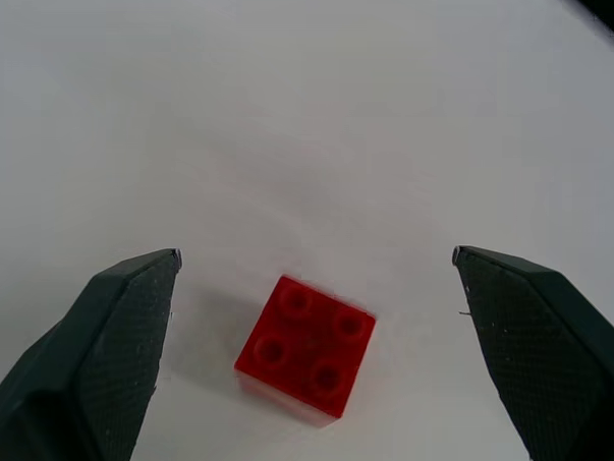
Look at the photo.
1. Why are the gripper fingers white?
They aren't white; they're black.
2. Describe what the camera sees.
A small block with four round studs on top rests on a plain, pale surface. The tips of two gripper fingers reach in from the lower left and lower right, with the block between them. Part of another dark shape shows in the top right corner.
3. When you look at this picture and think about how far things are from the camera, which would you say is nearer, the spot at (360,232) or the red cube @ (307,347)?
Between the spot at (360,232) and the red cube @ (307,347), the one more in the foreground is the red cube @ (307,347).
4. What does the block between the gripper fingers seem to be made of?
It seems to be made of hard, glossy plastic.
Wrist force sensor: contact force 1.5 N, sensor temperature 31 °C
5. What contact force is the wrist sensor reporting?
The wrist sensor is reporting a contact force of 1.5 N.
